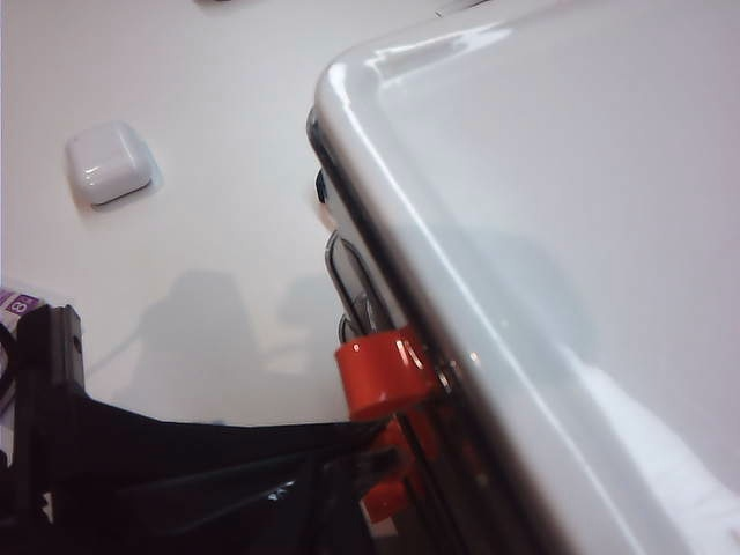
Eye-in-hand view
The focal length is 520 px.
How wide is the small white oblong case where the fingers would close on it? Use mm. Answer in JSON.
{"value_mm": 47}

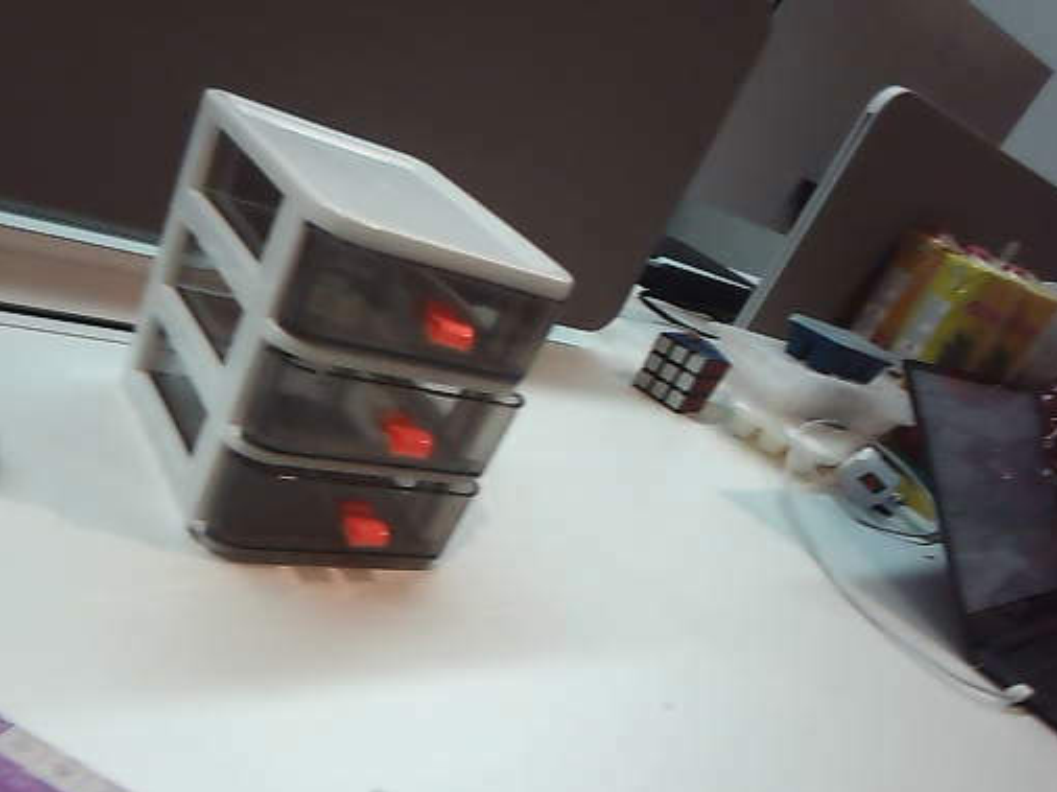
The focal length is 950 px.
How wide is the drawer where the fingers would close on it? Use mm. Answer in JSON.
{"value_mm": 40}

